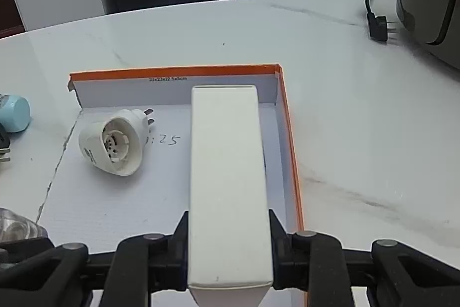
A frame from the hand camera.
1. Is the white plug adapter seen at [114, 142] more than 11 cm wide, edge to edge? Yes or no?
No.
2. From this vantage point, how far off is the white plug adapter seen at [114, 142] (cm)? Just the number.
30.9
